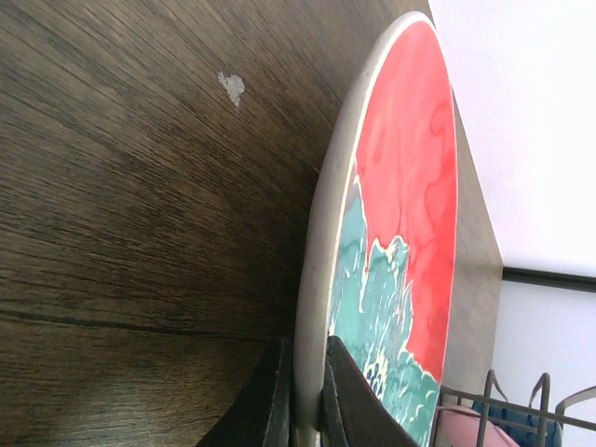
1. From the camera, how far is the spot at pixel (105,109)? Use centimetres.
About 7.2 cm from the camera.
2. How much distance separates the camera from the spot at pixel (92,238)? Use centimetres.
Estimated at 7.2 cm.
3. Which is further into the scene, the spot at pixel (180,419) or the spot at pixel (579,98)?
The spot at pixel (579,98), by depth.
